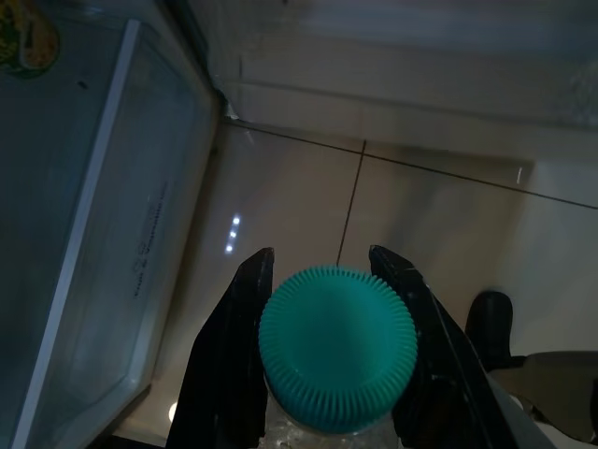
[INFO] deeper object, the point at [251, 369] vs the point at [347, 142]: the point at [347, 142]
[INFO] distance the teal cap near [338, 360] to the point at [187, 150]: 52.1 cm
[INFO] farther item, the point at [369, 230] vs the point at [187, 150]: the point at [369, 230]
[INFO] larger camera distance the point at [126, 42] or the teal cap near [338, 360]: the point at [126, 42]
